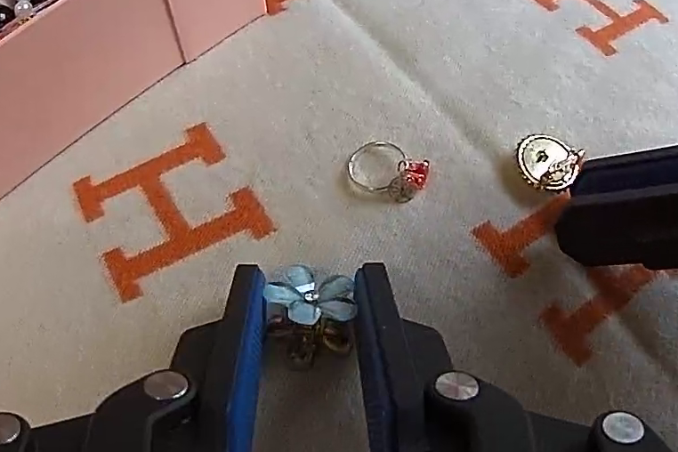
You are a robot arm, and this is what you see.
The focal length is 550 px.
Question: If each object's y is its pixel distance from the top edge of the image, which is nearer zero, the pale blue flower-shaped brooch seen at column 310, row 294 or the red stone?
Answer: the red stone

Question: If the round gold brooch seen at column 544, row 162 were knocked straight sideways toward the closer of the photo's left and right edges, which edge would it head for, right or left?
Answer: right

Question: Suppose the round gold brooch seen at column 544, row 162 gets carried past the red stone to its far side. Would it go left or right across the image?
Answer: left

Question: Viewing this photo on a small screen that starts at the top and scrolls down, which of the pale blue flower-shaped brooch seen at column 310, row 294 or the round gold brooch seen at column 544, row 162 comes into view last?
Answer: the pale blue flower-shaped brooch

